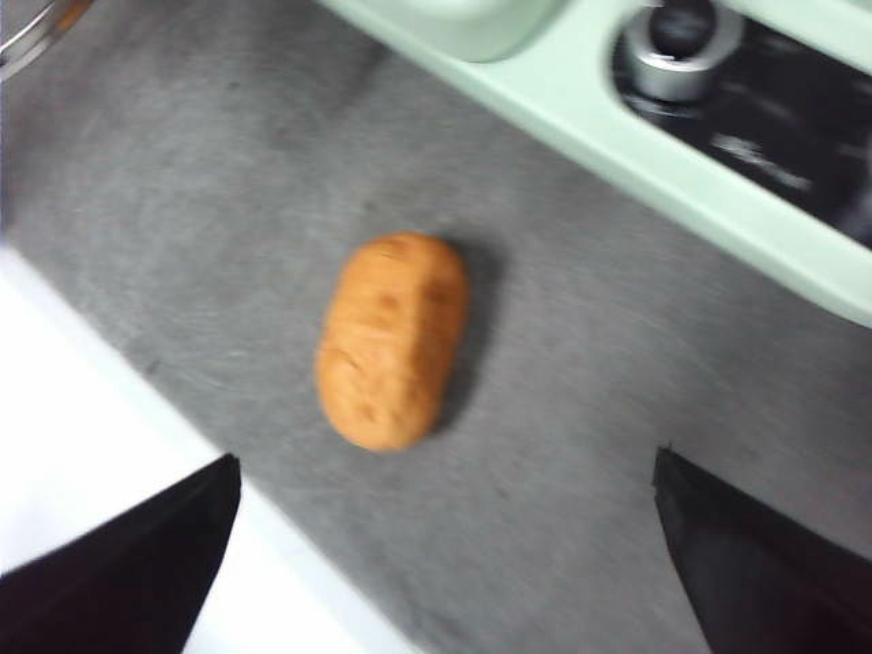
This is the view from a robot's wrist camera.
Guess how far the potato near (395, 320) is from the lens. 0.239 m.
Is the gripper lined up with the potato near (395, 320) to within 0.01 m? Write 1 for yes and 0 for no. 0
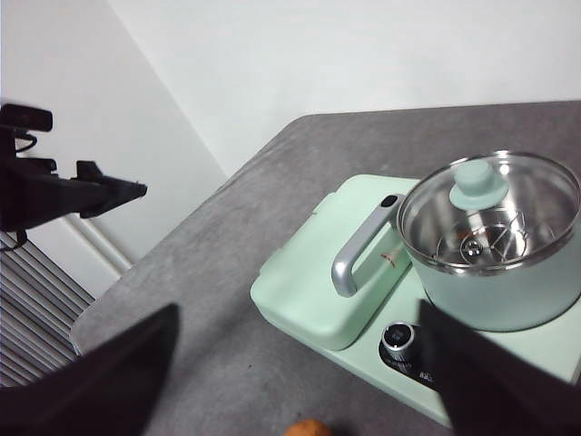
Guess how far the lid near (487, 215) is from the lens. 0.363 m.
